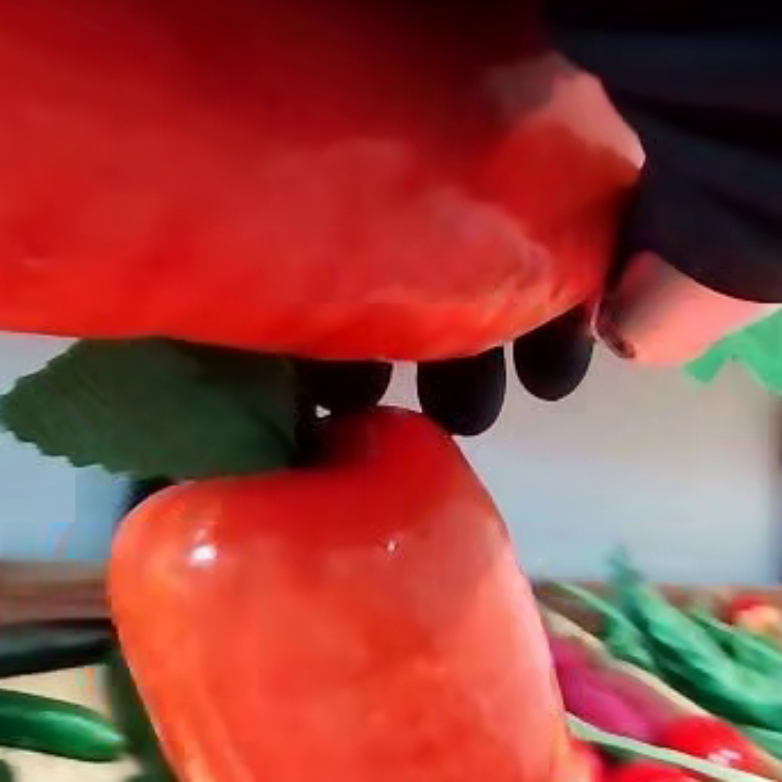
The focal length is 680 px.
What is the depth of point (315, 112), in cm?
6.5
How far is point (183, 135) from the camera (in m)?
0.060
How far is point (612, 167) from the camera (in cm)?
9.2
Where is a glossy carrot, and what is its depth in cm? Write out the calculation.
Position in the image: (329, 623)
Endpoints: (177, 765), (539, 620)
Apparent size = √((539 − 177)² + (765 − 620)²) = 390 px
Real size ≈ 6.3 cm
Depth = focal length × real size ÷ apparent size = 680 × 6.3 ÷ 390 = 11.0 cm
